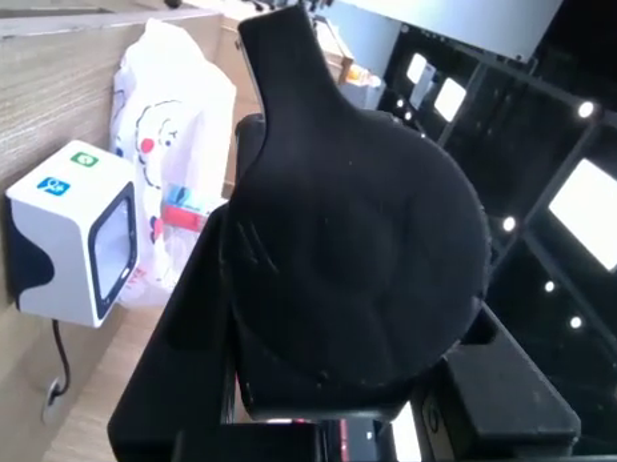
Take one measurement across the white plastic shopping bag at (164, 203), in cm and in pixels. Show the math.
Actual size: about 31.5 cm
Edges: (156, 305), (180, 28)
Size in pixels = sqrt((180 - 156)^2 + (305 - 28)^2) = 278 px
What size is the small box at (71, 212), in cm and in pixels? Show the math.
Actual size: about 13.7 cm
Edges: (71, 141), (71, 321)
Size in pixels = 321 - 141 = 180 px
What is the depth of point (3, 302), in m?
0.32
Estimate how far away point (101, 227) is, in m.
0.31
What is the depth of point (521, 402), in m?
0.07
